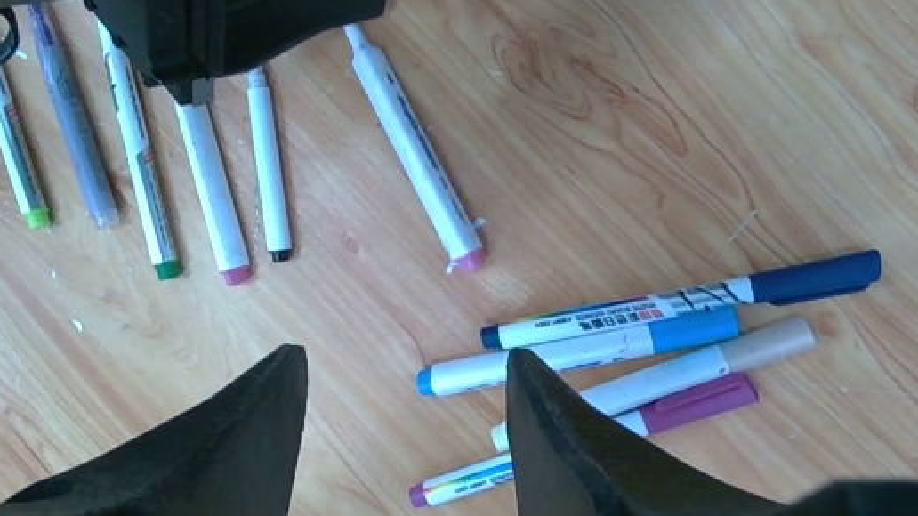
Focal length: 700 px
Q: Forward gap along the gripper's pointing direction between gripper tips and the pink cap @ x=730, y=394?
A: approximately 4.8 cm
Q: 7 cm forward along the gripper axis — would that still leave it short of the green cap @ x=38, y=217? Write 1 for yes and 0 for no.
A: 1
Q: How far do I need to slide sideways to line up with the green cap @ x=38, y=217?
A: 17.2 cm to the left
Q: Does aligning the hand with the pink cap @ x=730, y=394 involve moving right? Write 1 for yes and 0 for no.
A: 1
